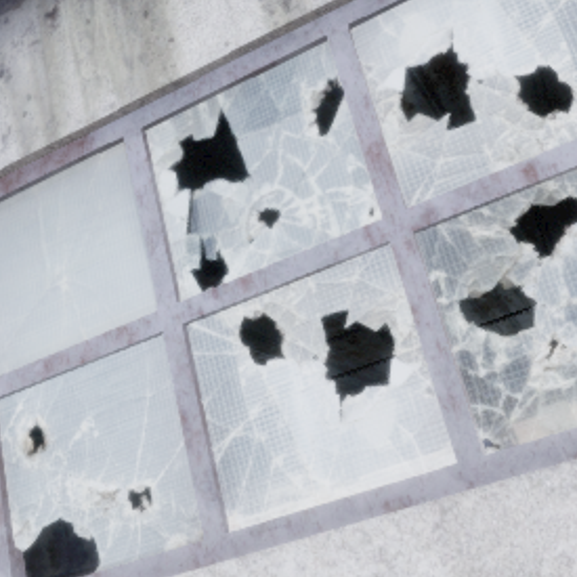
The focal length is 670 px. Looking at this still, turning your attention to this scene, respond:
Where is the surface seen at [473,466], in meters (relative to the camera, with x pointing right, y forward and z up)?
(0.67, 2.34, -0.65)

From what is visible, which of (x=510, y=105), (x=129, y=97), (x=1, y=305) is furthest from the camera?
(x=1, y=305)

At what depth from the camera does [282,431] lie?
2054 centimetres

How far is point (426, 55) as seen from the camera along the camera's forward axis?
552cm

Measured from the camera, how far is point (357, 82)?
286 centimetres

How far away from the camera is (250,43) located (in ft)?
10.1

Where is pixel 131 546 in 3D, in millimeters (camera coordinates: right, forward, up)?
(-4430, 20441, -7559)

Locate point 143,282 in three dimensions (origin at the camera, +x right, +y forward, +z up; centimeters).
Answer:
(-185, 937, 7)

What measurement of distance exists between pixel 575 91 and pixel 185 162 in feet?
13.9

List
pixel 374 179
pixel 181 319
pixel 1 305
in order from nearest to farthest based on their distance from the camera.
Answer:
pixel 374 179
pixel 181 319
pixel 1 305

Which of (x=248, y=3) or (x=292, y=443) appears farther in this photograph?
(x=292, y=443)

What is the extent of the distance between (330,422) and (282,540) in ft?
57.6

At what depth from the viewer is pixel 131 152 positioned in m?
3.35

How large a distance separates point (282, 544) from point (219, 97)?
2009mm

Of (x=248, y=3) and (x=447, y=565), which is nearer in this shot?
(x=447, y=565)

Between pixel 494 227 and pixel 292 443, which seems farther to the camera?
pixel 292 443

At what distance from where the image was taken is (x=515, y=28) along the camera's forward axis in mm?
5430

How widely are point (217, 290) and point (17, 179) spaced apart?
136cm

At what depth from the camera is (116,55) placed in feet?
11.3

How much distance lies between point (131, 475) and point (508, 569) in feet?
67.9

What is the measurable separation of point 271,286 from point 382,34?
3.02 meters

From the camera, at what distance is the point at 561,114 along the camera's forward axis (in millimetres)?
7543

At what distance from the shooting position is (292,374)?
16928mm
